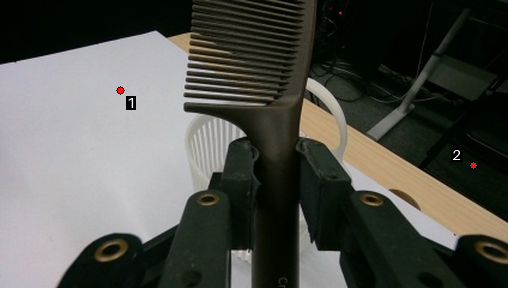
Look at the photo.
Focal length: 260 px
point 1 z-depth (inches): 15
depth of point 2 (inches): 51
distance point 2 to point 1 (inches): 62
